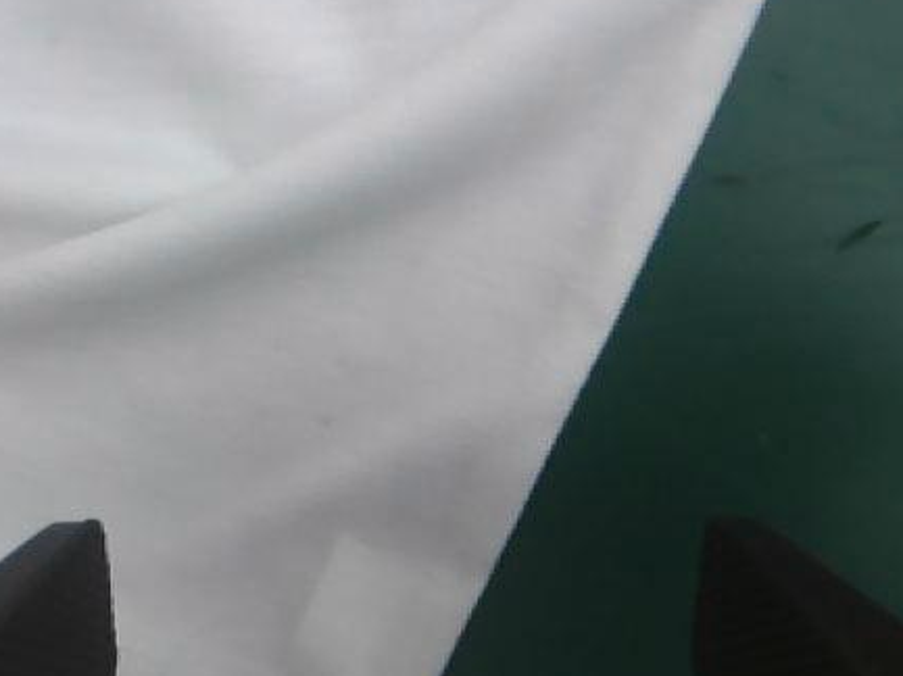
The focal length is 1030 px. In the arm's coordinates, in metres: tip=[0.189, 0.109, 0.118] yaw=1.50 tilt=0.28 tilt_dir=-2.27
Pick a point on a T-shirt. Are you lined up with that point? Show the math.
T-shirt: at (138, 186)
Where the gripper would land: (452, 482)
Error right in the image ≈ -0.050 m
Error up in the image ≈ 0.045 m
Image right, in the arm's axes = (cos(yaw), sin(yaw)) = (cos(1.50), sin(1.50)) = (0.071, 0.997)
Image up, in the arm's axes = (-sin(yaw), cos(yaw)) = (-0.997, 0.071)
Move = error right · image right + error up · image up = -0.050 · (0.071, 0.997) + 0.045 · (-0.997, 0.071) = (-0.048, -0.047) m
Target = tip + move = (0.189, 0.109) + (-0.048, -0.047) = (0.141, 0.062) m
Length of the move = √((-0.048)² + (-0.047)²) = 0.067 m
Lined up (within 0.02 m)? 0.067 ≥ 0.02, so no
